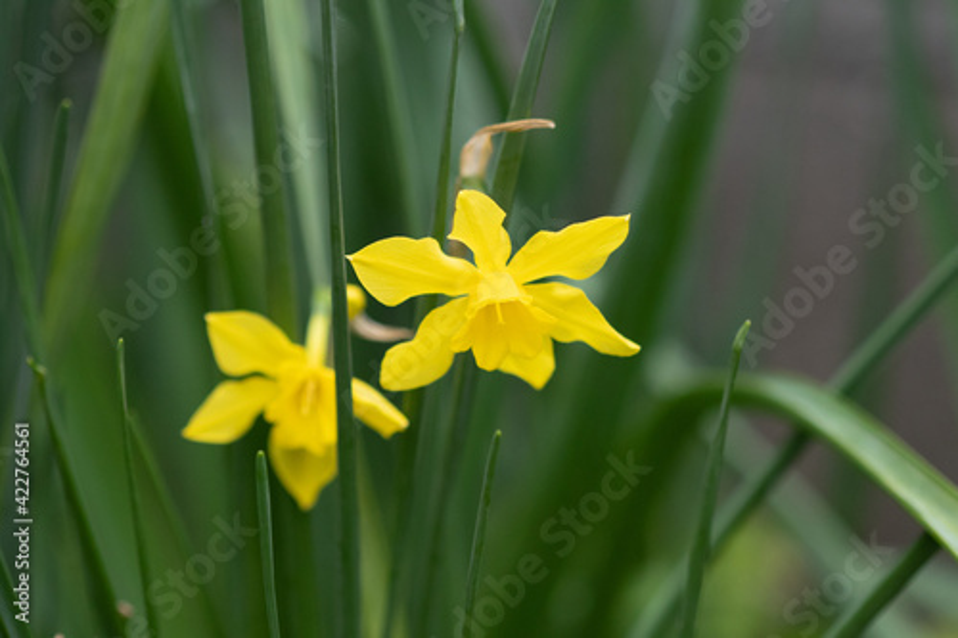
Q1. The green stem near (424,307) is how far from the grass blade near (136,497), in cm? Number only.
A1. 6.5

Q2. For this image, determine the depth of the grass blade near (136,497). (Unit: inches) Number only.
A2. 10.6

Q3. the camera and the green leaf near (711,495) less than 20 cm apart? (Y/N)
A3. N

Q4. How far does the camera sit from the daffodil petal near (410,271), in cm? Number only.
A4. 26.4

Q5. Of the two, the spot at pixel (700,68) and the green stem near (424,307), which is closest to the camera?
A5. green stem near (424,307)

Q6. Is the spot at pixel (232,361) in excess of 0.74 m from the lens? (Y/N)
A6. N

